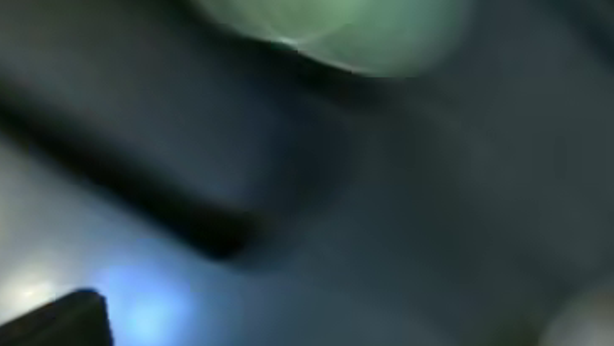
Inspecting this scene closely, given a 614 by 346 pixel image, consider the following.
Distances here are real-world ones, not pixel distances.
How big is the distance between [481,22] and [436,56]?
0.04 meters

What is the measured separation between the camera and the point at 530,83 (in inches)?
13.21

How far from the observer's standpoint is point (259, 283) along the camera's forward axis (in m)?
0.30

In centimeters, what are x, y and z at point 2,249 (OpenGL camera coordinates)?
(-14.2, -3.6, -26.3)

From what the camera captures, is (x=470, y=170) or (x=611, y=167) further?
(x=611, y=167)

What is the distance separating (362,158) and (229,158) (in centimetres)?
7.5

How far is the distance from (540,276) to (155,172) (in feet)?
0.85

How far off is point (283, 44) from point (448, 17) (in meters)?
0.10

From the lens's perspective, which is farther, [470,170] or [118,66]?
[470,170]

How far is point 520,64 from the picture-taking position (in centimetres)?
33.1

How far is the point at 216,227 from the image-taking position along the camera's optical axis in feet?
0.95

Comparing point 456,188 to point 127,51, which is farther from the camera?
point 456,188

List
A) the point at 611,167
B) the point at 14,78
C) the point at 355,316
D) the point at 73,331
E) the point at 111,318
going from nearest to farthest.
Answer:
the point at 73,331 → the point at 14,78 → the point at 111,318 → the point at 355,316 → the point at 611,167

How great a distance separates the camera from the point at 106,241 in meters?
0.28

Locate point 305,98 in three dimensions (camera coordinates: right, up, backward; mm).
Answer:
(0, 41, -295)

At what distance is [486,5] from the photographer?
317 millimetres

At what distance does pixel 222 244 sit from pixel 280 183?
0.145 feet

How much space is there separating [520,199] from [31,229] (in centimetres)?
28.2

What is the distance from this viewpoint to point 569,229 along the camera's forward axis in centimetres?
36.4

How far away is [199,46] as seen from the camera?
0.28m

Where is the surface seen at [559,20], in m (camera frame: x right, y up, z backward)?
(0.161, 0.097, -0.335)

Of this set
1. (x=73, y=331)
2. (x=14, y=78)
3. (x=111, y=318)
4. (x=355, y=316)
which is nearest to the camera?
(x=73, y=331)

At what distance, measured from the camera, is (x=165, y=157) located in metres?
0.28
